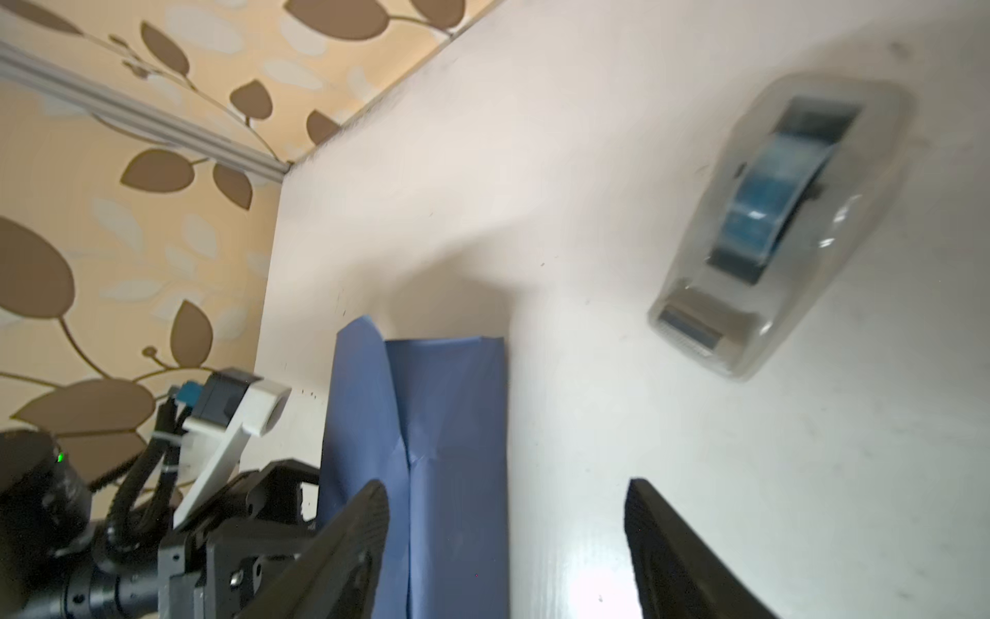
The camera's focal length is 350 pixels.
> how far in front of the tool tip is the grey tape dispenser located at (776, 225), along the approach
2.6 in forward.
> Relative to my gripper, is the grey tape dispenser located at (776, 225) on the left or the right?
Should be right.
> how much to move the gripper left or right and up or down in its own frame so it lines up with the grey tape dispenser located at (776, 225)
The gripper should go 4.1 in right and 2.1 in up.
